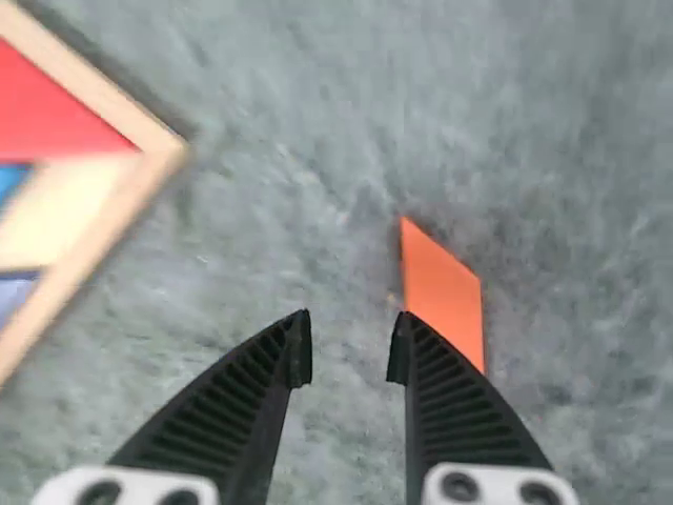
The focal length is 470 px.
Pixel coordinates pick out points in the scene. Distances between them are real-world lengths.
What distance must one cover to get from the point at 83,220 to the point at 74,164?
1.8cm

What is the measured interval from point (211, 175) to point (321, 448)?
0.107m

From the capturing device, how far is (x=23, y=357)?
0.167 metres

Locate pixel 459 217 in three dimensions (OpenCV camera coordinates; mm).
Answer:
(39, -13, 166)

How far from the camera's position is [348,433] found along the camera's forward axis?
0.584 feet

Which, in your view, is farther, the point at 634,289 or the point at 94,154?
the point at 634,289

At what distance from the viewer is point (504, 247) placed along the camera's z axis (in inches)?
6.63

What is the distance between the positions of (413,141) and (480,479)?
0.113 metres

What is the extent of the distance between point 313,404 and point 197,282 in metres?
0.061

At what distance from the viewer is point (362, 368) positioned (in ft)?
0.572

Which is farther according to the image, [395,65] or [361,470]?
[361,470]

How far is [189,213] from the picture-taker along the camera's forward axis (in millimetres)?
161

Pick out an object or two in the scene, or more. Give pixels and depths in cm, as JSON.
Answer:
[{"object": "orange parallelogram", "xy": [441, 294], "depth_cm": 16.3}]

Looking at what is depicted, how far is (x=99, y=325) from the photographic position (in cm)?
16.7

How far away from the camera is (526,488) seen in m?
0.075

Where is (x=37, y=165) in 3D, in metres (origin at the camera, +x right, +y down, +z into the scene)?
(-0.102, -0.029, 0.156)

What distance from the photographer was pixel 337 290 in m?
0.168

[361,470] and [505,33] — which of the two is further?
[361,470]
